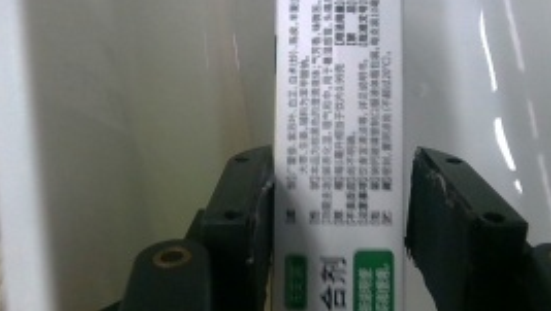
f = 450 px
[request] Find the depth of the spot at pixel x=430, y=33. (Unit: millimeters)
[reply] I'd estimate 187 millimeters.
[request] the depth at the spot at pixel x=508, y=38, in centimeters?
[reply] 18.3 centimeters or so.
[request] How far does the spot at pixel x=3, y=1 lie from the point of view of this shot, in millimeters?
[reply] The depth is 76 millimeters.
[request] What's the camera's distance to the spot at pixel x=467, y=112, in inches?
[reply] It's about 7.2 inches away.
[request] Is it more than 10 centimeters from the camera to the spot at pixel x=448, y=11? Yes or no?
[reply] yes
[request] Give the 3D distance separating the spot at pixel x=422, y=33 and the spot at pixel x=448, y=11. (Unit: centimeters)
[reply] ~1.5 centimeters
